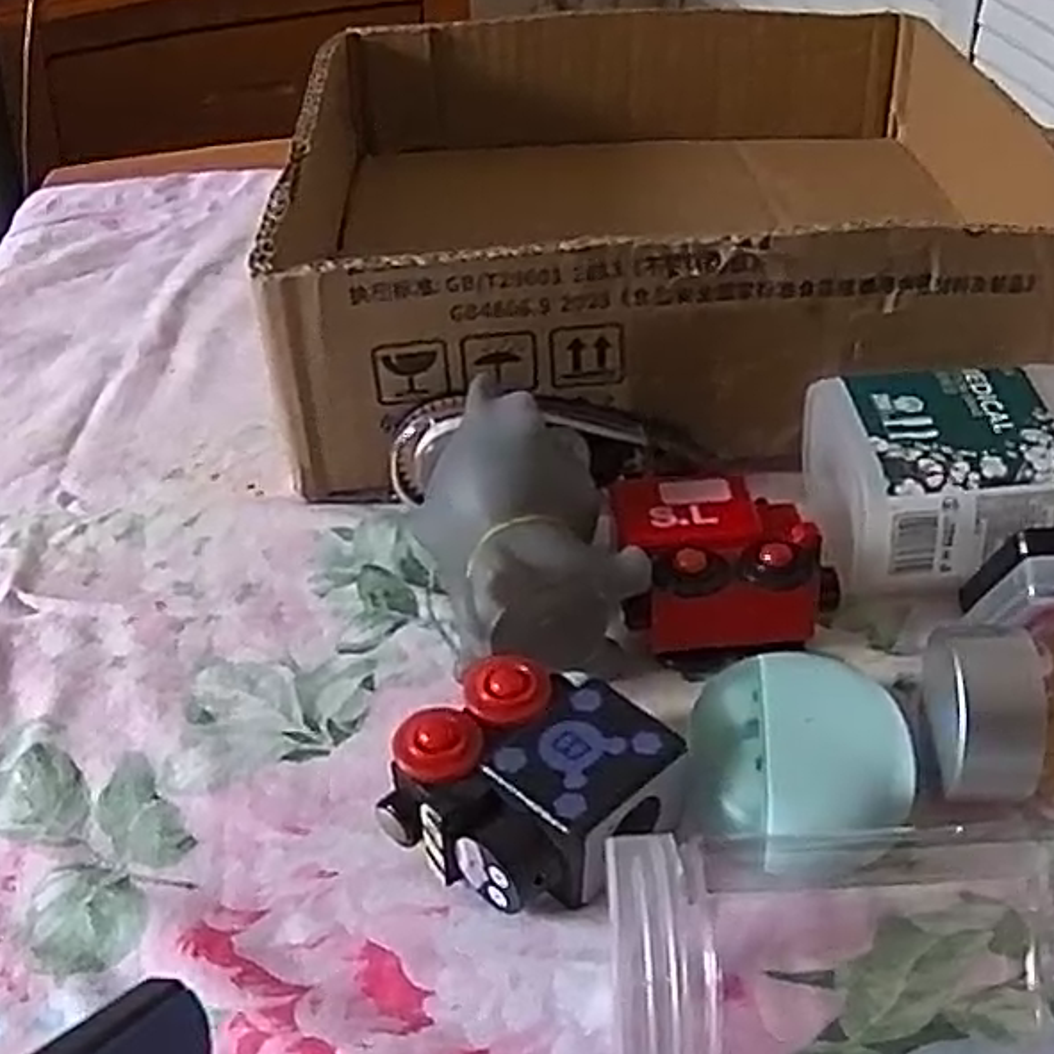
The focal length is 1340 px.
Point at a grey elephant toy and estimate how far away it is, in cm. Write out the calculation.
Pixel: (505, 523)
Opposite edges: (436, 575), (595, 487)
Apparent span = √((595 - 436)² + (575 - 487)²) = 182 px
Actual span ≈ 4.5 cm
Distance from the camera = focal length × actual span / apparent span = 1340 × 4.5 / 182 = 33.1 cm
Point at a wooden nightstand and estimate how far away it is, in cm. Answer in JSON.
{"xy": [189, 49], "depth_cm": 111.5}
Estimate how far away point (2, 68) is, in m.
1.060
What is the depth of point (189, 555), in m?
0.363
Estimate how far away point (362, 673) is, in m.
0.332
